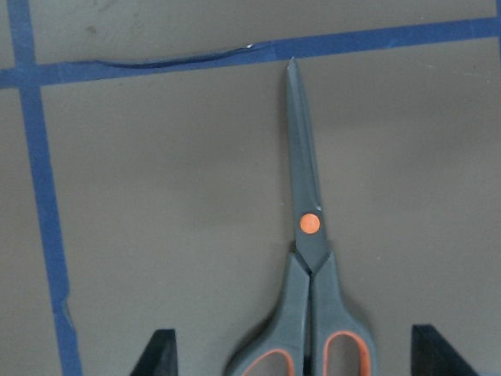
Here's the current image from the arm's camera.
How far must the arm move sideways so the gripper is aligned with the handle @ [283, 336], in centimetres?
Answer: 0.1 cm left
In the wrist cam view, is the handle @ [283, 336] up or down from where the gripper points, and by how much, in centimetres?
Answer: 1.8 cm down
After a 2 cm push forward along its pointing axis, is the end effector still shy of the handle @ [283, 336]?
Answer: Yes
